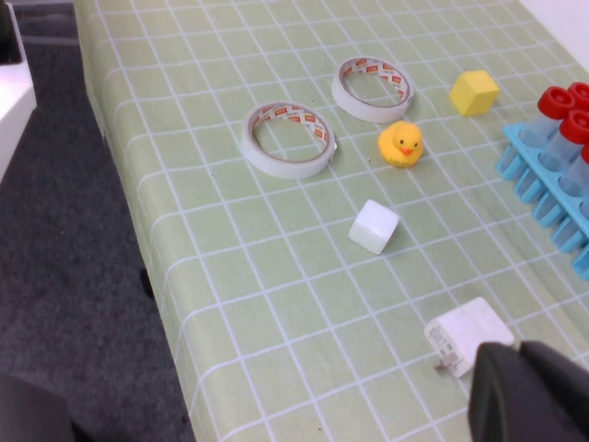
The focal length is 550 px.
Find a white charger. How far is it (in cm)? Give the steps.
Position in the image: (468, 334)
Edge pixels: (437, 354), (498, 316)
Span in pixels = √((498 - 437)² + (354 - 316)²) = 72 px
Physical span ≈ 6.1 cm
Depth = focal length × physical span / span in pixels = 550 × 6.1 / 72 = 46.6 cm
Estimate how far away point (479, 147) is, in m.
0.624
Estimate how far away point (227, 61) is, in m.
0.635
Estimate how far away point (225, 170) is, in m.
0.540
